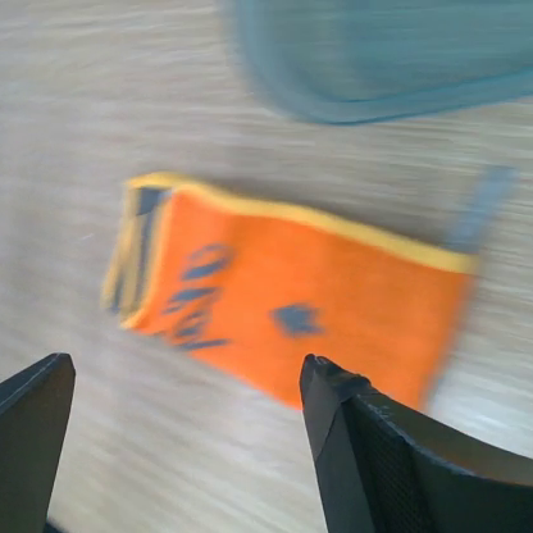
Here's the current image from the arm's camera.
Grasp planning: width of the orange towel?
Roughly 12.9 centimeters.
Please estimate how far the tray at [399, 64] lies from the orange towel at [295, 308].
roughly 16.4 centimeters
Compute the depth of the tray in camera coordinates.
It's about 30.2 centimeters away.
